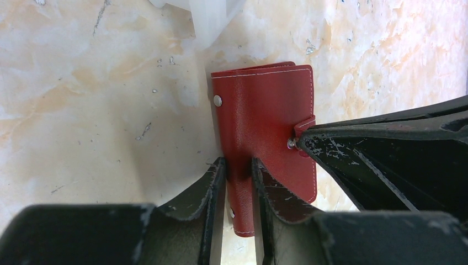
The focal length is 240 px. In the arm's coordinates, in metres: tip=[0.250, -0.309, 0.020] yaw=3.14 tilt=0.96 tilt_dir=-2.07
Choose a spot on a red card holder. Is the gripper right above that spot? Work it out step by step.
Red card holder: at (265, 110)
Spot straight below the gripper: (237, 163)
Offset right in the image: about 0.013 m
Offset up in the image: about 0.033 m
Image right, in the arm's axes = (cos(yaw), sin(yaw)) = (cos(3.14), sin(3.14)) = (-1.000, 0.002)
Image up, in the arm's axes = (-sin(yaw), cos(yaw)) = (-0.002, -1.000)
Move = offset right * image right + offset up * image up = 0.013 * (-1.000, 0.002) + 0.033 * (-0.002, -1.000) = (-0.013, -0.033) m
Goal = tip + move = (0.250, -0.309) + (-0.013, -0.033) = (0.237, -0.342) m
Distance to move = sqrt((-0.013)^2 + (-0.033)^2) = 0.035 m
Lined up (within 0.02 m)? 0.035 >= 0.02, so no
